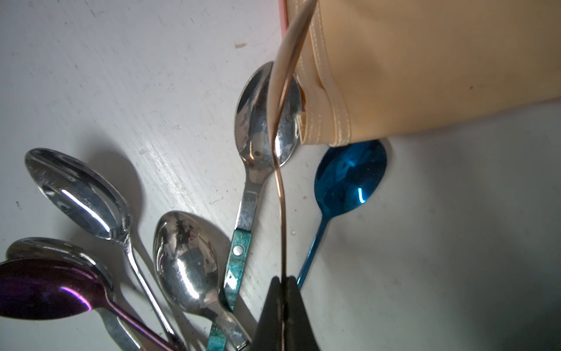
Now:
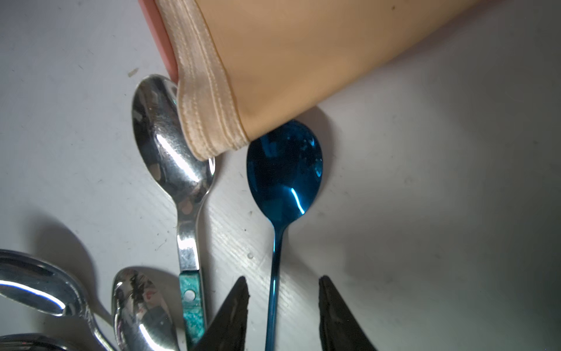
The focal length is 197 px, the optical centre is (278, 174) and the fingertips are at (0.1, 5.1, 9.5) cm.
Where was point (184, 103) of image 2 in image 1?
[311, 97]
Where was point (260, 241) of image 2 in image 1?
[306, 223]
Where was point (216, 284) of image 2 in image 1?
[256, 247]
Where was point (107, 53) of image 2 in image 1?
[222, 20]
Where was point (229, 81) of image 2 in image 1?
[342, 94]
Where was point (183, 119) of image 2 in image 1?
[309, 109]
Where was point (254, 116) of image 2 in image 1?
[359, 127]
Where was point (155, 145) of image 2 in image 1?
[248, 115]
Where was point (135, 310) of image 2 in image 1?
[177, 248]
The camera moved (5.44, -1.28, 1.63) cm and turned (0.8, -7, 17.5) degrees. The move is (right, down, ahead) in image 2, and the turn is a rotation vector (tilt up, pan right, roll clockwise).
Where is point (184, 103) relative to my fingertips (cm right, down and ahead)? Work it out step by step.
In image 1: (311, 97)
Lens distortion: small
Without the rotation = (311, 97) rotated by (-0.8, 7, -17.5) degrees = (311, 88)
Disparity in x = 311 - 184 = 127 px
Pixels from centre = 311 - 278 = 33 px
Depth = (focal length * move right - pixels from centre * move ahead) / disparity = (197 * 5.44 - 33 * 1.63) / 127 = (1071.68 - 53.79) / 127 = 1017.89 / 127 = 8.0 cm
Right of the camera ~ -3.8 cm
Down from the camera ~ -2.7 cm
From the fingertips = (right, down, depth) - fingertips = (-3.8, -2.7, 8.0) - (0.1, 5.1, 9.5) = (-3.9, -7.8, -1.5) cm
Between the fingers? no
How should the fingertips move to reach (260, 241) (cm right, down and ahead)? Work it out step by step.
In image 1: (306, 223)
Lens distortion: small
Without the rotation = (306, 223) rotated by (-0.8, 7, -17.5) degrees = (345, 213)
Disparity in x = 345 - 260 = 85 px
Pixels from centre = 345 - 278 = 67 px
Depth = (focal length * move right - pixels from centre * move ahead) / disparity = (197 * 5.44 - 67 * 1.63) / 85 = (1071.68 - 109.21) / 85 = 962.47 / 85 = 11.3 cm
Right of the camera ~ -1.0 cm
Down from the camera ~ 3.6 cm
From the fingertips = (right, down, depth) - fingertips = (-1.0, 3.6, 11.3) - (0.1, 5.1, 9.5) = (-1.1, -1.5, 1.8) cm
Between the fingers? no
